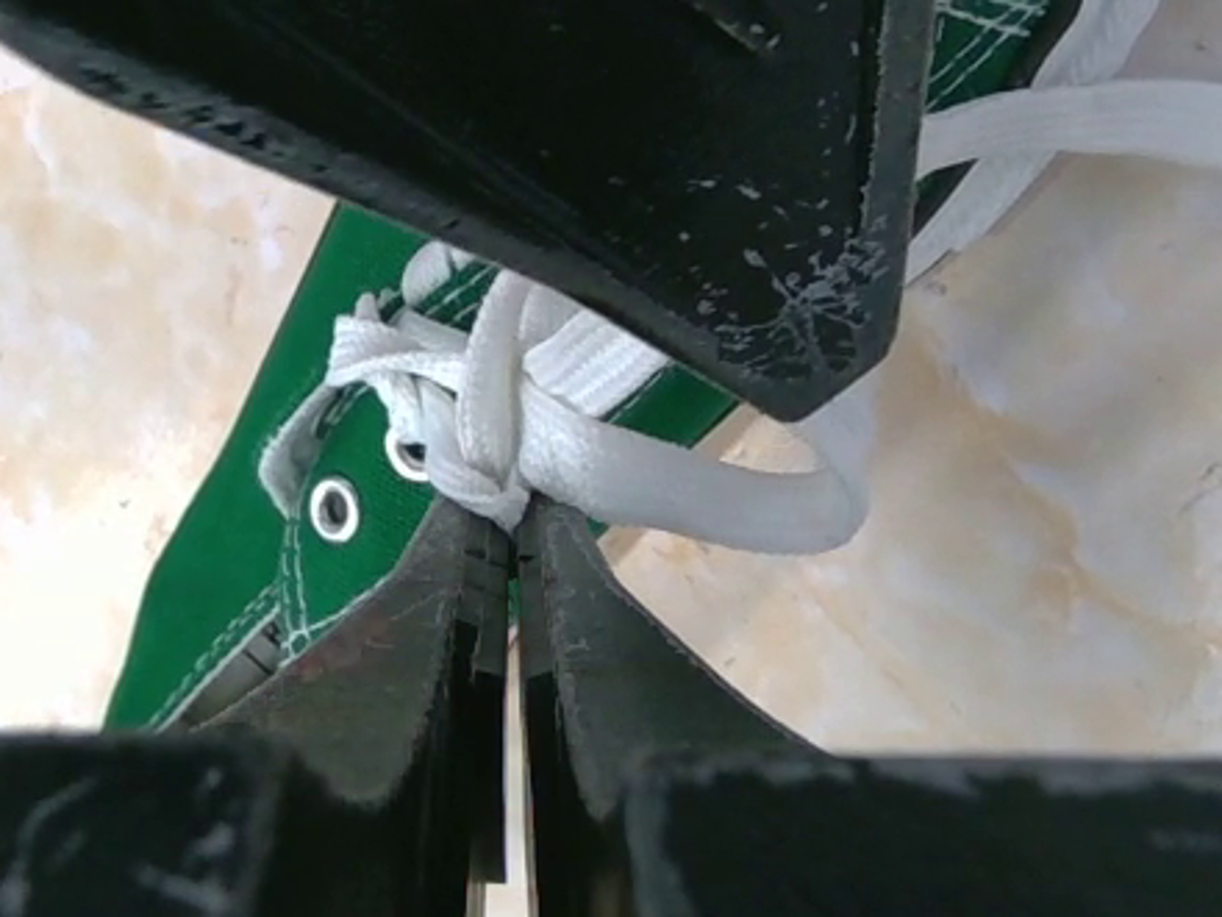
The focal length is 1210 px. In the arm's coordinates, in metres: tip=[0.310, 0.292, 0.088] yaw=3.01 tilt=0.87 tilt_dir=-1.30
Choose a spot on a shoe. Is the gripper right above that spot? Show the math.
Shoe: at (448, 384)
Where the gripper would land: (689, 417)
Error right in the image ≈ -0.006 m
Error up in the image ≈ 0.014 m
Image right, in the arm's axes = (cos(yaw), sin(yaw)) = (cos(3.01), sin(3.01)) = (-0.991, 0.131)
Image up, in the arm's axes = (-sin(yaw), cos(yaw)) = (-0.131, -0.991)
Move = error right × image right + error up × image up = -0.006 × (-0.991, 0.131) + 0.014 × (-0.131, -0.991) = (0.004, -0.015) m
Target = tip + move = (0.310, 0.292) + (0.004, -0.015) = (0.314, 0.277) m
Length of the move = √(0.004² + (-0.015)²) = 0.016 m
Lined up (within 0.02 m)? 0.016 < 0.02, so yes
